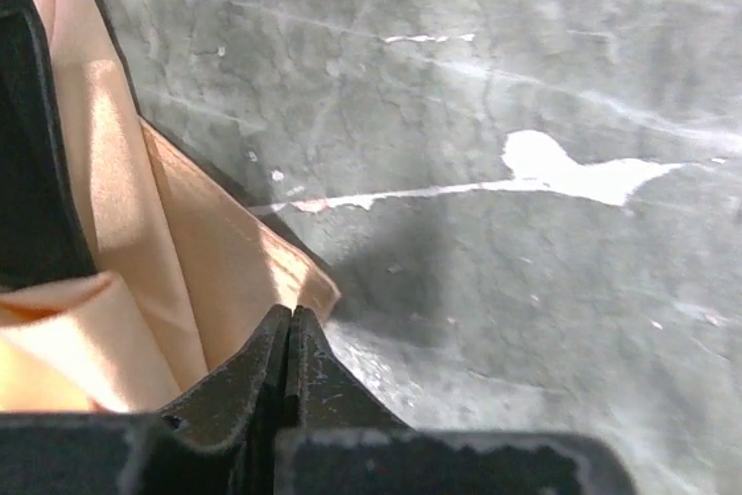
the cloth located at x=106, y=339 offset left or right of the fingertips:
left: 4.5 cm
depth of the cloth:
13.8 cm
